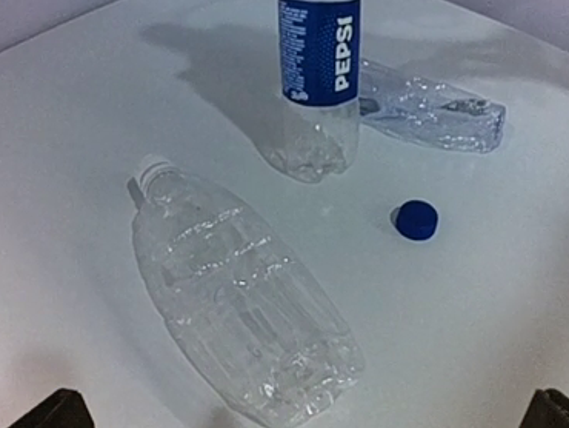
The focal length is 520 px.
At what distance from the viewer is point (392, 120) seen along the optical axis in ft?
1.492

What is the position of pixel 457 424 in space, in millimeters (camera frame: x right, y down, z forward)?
(98, 123, 275)

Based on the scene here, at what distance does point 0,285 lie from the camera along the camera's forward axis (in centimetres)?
32.8

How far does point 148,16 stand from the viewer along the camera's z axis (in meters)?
0.600

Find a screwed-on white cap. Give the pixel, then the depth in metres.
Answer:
(146, 173), 0.403 metres

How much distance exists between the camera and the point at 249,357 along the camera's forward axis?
0.303 meters

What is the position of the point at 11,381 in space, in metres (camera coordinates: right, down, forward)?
(-0.166, 0.105, 0.281)

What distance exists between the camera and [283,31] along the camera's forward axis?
334 millimetres

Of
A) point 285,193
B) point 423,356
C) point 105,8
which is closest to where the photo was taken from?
point 423,356

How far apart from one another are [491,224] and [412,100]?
0.458ft

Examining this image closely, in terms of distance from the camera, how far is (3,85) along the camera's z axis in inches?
19.41

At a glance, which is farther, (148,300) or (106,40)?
(106,40)

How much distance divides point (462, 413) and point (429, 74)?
363mm

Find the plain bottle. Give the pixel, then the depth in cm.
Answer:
(240, 305), 32.3 cm

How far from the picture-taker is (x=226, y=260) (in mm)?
324

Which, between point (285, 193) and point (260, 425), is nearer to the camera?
point (260, 425)

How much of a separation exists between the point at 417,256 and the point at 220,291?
140mm

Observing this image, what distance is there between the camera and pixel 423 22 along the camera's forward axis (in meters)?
0.612

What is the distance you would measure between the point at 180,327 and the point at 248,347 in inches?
1.72
